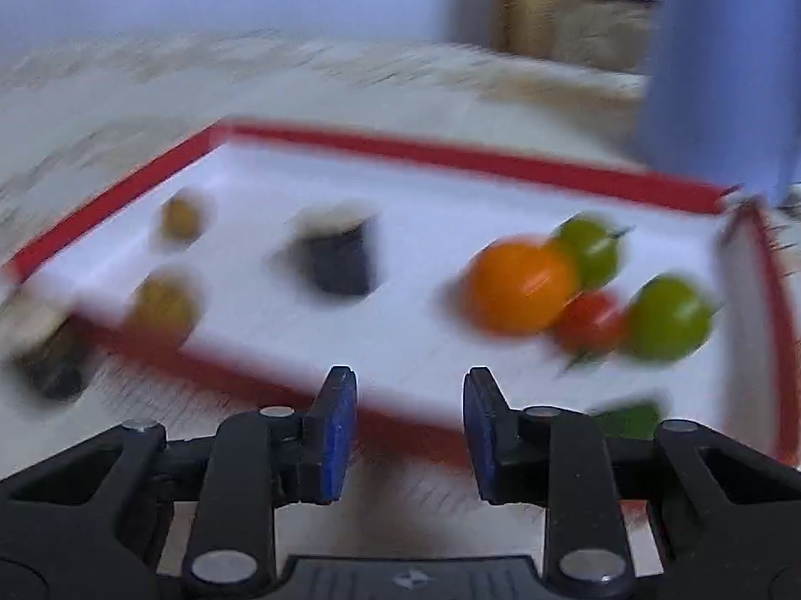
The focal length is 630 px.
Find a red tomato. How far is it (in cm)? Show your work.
Position in the image: (591, 326)
Opposite edges: (555, 323), (624, 323)
Apparent size = 624 − 555 = 69 px
True size ≈ 2.7 cm
Distance from the camera = focal length × true size / apparent size = 630 × 2.7 / 69 = 24.7 cm
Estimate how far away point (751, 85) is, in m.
0.335
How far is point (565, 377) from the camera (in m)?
0.233
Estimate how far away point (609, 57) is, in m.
0.881
